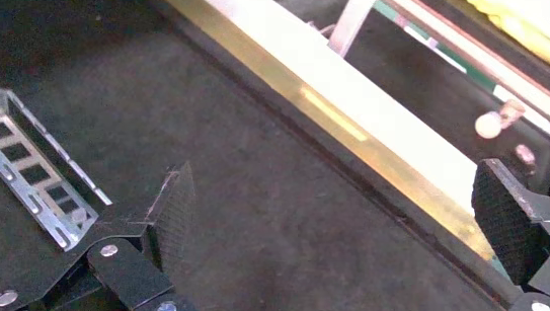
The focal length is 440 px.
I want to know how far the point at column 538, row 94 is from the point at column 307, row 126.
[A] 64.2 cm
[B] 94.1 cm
A

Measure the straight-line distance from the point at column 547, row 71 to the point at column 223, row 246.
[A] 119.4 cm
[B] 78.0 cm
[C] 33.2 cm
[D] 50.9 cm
B

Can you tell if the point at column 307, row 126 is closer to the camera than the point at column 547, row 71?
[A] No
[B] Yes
B

